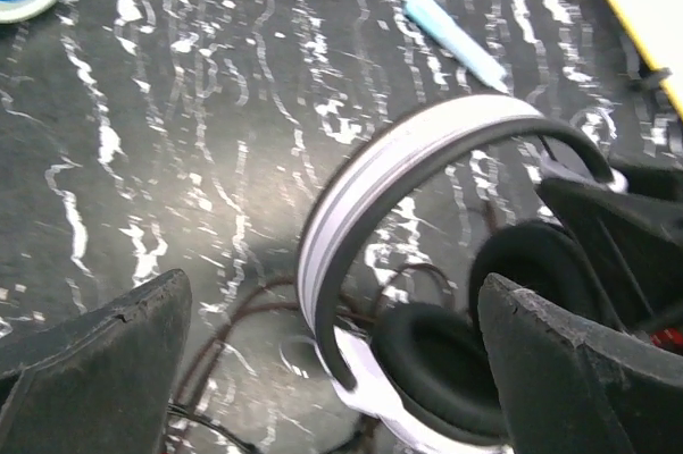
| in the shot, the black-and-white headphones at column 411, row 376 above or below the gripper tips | Below. |
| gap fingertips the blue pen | 39.0cm. |
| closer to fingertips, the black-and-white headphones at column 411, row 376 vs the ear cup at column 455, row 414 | The black-and-white headphones. |
